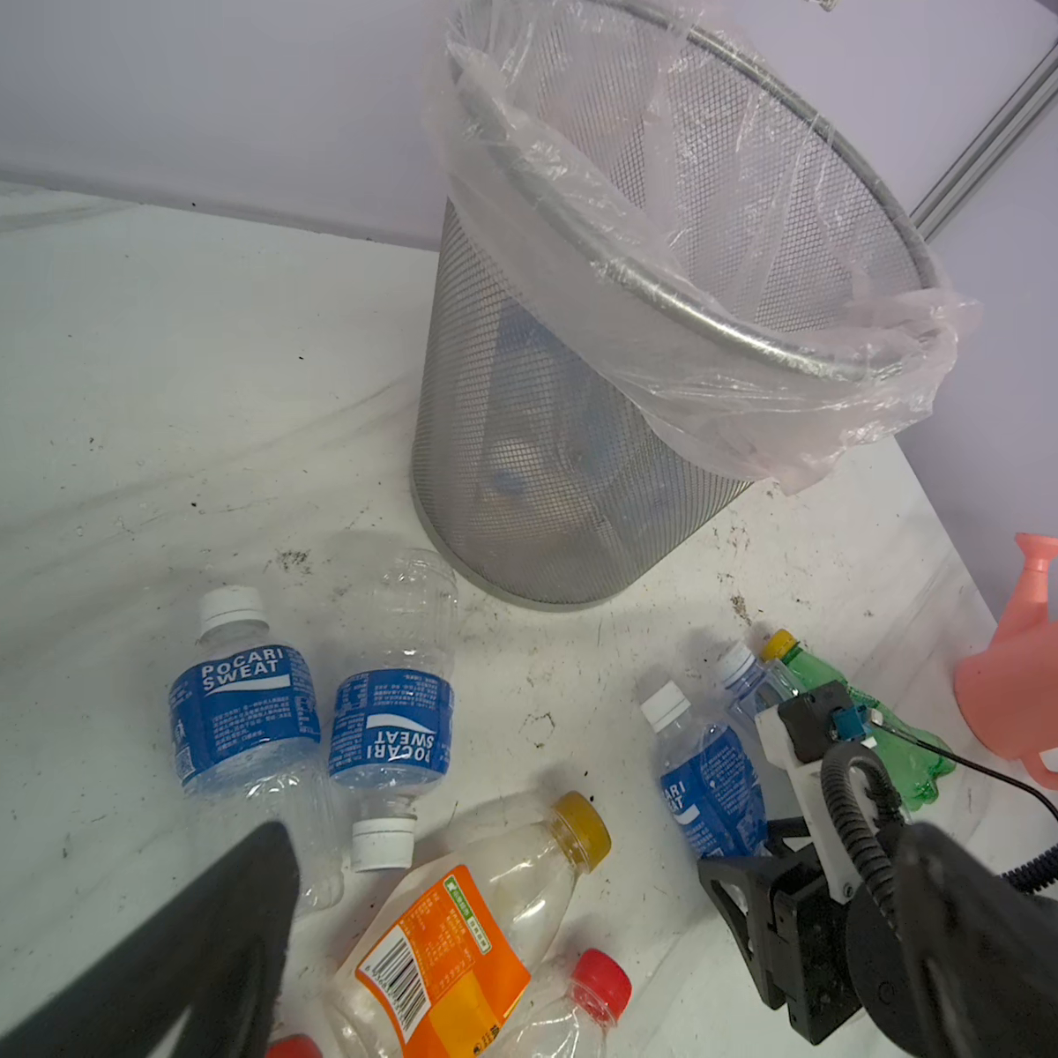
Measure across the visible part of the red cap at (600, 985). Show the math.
Actual size ≈ 3.2 cm
Edge pixels: (575, 967), (626, 1005)
Size in pixels = √((626 - 575)² + (1005 - 967)²) = 64 px
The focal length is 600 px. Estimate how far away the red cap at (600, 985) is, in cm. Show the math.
Depth = focal length × actual size / size in pixels = 600 × 3.2 / 64 = 30.0 cm
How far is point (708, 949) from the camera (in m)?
0.378
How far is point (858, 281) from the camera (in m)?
0.351
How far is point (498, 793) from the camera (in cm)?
37.3
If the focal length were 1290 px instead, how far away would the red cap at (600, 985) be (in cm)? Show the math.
Depth = focal length × actual size / size in pixels = 1290 × 3.2 / 64 = 64.5 cm
